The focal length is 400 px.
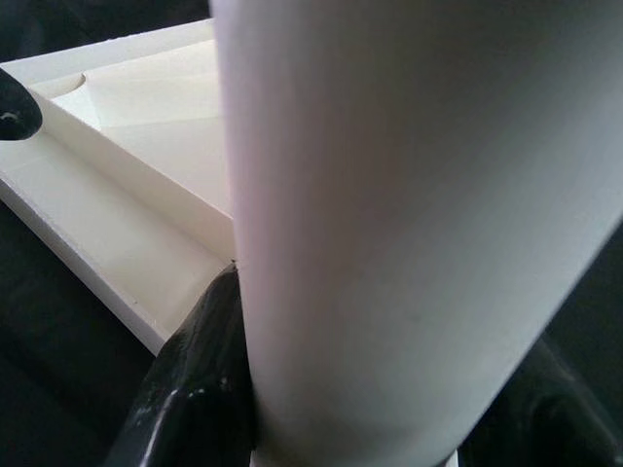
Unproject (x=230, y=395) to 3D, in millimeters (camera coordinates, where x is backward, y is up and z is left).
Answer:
(-57, -24, 12)

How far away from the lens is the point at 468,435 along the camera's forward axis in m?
0.06

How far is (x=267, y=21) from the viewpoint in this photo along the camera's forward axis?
43mm

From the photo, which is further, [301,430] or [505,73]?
[301,430]

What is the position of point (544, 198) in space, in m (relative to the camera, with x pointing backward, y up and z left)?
(-0.047, 0.004, -0.028)

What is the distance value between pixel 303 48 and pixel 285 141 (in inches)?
0.44

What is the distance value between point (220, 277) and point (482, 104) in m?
0.05

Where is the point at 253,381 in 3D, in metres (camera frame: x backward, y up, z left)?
(-0.062, -0.024, 0.009)

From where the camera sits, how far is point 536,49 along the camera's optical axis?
0.04 meters

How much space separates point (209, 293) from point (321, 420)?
28 millimetres

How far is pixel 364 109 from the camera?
1.70 inches

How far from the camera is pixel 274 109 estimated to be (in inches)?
1.87

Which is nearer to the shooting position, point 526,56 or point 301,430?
point 526,56

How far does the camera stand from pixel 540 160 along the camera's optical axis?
4.4 centimetres

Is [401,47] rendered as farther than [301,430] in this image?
No

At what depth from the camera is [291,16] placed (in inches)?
1.60

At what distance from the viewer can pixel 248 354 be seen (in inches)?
2.44

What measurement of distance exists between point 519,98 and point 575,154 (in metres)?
0.01

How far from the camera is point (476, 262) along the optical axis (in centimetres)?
5.1
